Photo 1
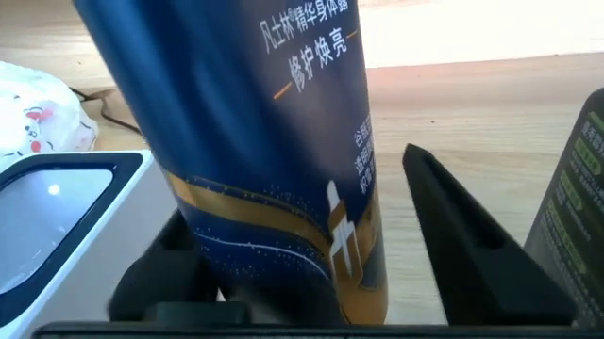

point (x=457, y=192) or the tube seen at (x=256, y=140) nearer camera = tube seen at (x=256, y=140)
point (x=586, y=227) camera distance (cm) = 9.5
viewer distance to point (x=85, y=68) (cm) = 52.9
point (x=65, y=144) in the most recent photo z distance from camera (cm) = 29.0
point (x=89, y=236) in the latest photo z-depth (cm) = 12.9
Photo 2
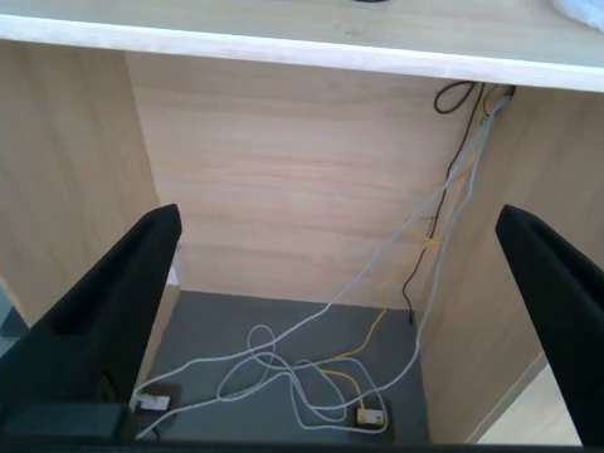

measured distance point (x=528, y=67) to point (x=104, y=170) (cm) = 73.6
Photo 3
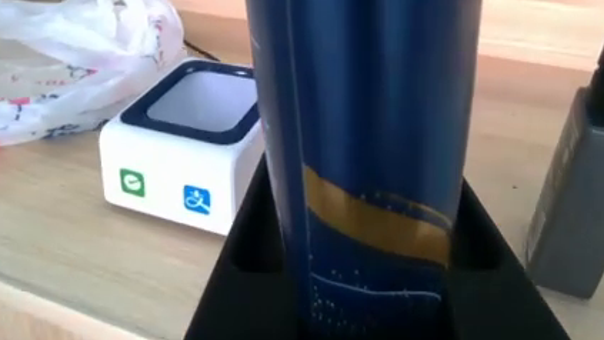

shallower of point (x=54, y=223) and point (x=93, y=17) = point (x=54, y=223)
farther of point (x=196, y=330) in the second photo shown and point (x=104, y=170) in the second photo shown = point (x=196, y=330) in the second photo shown
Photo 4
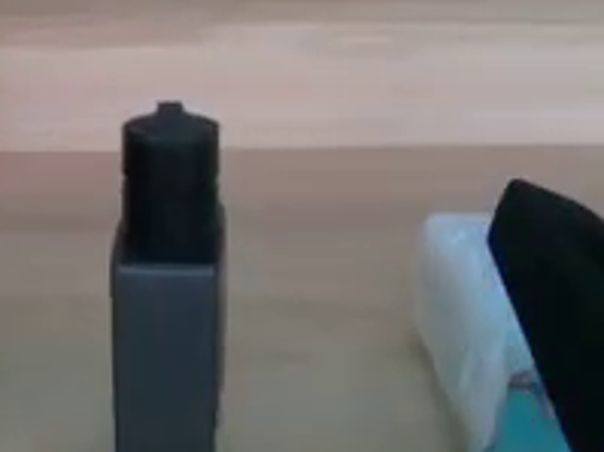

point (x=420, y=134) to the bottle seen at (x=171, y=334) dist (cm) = 43.0
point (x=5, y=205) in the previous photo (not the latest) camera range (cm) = 35.9
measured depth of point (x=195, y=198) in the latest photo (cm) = 32.7
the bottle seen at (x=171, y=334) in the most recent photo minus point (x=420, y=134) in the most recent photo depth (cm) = -40.0
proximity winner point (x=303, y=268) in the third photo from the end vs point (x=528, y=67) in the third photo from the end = point (x=528, y=67) in the third photo from the end
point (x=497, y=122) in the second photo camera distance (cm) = 82.0
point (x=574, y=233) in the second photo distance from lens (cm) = 56.3
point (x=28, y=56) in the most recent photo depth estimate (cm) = 66.5
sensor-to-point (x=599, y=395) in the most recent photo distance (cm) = 10.9
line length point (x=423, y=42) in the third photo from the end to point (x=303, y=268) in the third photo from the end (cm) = 95.4
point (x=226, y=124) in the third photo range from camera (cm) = 31.5
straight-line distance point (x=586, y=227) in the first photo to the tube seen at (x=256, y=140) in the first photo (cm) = 10.7
